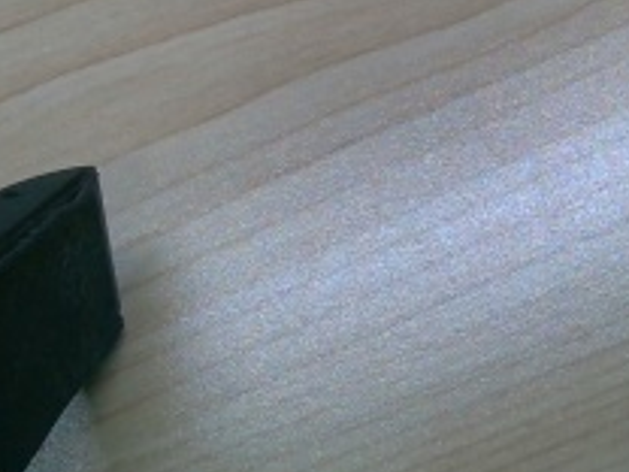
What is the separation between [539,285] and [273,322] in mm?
40

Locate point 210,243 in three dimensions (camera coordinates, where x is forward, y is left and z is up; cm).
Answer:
(10.4, 1.6, -0.1)

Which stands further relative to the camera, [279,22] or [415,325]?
[279,22]

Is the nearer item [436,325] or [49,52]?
[436,325]

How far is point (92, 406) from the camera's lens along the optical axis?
0.10 metres

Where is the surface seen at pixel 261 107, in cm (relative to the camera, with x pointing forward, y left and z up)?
(11.1, 0.9, 2.2)

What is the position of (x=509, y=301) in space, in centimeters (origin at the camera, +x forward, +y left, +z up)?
(9.6, -2.9, -1.0)

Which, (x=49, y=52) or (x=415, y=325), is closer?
(x=415, y=325)

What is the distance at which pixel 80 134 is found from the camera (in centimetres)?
11.3

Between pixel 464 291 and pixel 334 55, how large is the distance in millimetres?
47

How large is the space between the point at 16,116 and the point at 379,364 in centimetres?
7.3

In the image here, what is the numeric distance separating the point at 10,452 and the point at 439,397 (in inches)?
2.09

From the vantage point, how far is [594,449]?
0.09 m

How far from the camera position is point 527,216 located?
0.10 metres

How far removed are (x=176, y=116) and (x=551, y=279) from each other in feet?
0.22

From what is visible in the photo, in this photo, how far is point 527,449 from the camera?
89 millimetres

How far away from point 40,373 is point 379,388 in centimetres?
4.4

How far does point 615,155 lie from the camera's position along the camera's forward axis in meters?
0.10

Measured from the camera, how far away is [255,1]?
11.9cm

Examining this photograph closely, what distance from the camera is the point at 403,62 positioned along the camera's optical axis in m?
0.11

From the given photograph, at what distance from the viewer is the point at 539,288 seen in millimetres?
96
